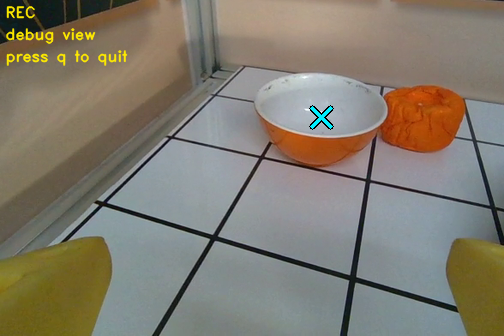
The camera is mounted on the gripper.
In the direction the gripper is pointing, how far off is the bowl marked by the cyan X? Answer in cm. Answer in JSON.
{"estimate_cm": 24}
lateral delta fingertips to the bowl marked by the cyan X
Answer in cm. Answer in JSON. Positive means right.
{"right_cm": 5}
